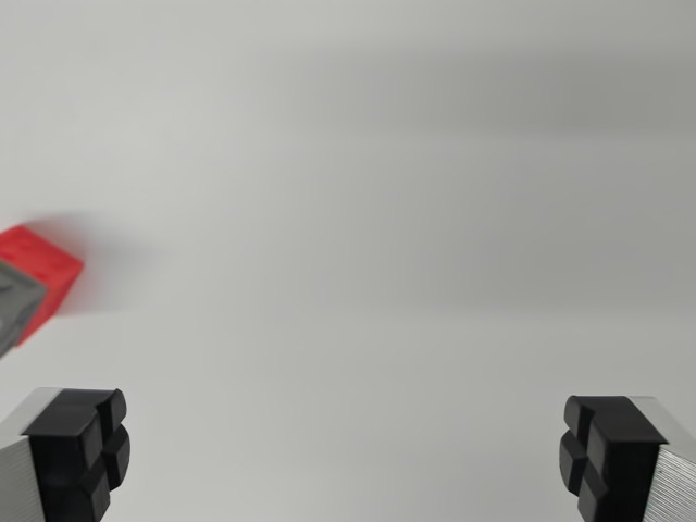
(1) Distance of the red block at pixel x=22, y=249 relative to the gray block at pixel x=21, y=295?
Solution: ~5.5 centimeters.
